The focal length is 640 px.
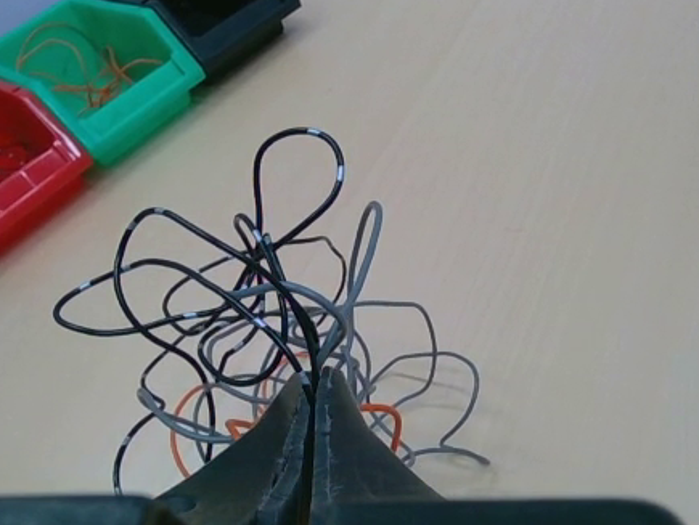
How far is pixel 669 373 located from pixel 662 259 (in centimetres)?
7.0

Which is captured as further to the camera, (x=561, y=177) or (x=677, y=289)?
(x=561, y=177)

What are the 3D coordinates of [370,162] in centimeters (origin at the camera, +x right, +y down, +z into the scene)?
(1.4, -6.8, 44.3)

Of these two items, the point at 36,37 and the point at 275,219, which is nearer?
the point at 275,219

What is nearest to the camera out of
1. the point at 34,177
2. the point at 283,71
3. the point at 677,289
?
the point at 677,289

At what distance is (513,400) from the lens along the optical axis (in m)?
0.29

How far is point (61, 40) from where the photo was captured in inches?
23.86

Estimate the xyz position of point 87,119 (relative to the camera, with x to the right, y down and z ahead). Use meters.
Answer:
(-0.202, -0.110, 0.493)

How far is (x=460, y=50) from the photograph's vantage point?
1.688 feet

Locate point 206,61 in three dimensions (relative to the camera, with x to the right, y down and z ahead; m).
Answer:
(-0.120, -0.167, 0.539)

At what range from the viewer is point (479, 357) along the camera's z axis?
1.024ft

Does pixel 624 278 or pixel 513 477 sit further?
pixel 624 278

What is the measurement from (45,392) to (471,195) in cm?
28.1

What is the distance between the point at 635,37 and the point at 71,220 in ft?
1.44

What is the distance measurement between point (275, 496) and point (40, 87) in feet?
1.62

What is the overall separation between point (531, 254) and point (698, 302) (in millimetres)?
85

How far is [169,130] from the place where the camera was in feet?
1.78

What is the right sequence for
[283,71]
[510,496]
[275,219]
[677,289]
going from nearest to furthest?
[510,496] → [677,289] → [275,219] → [283,71]

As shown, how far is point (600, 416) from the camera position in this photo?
27.5 centimetres

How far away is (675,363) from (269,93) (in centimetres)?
38.5

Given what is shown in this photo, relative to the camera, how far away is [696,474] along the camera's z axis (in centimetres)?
24.8

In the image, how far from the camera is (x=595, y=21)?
1.630 feet

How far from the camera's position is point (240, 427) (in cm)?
31.4
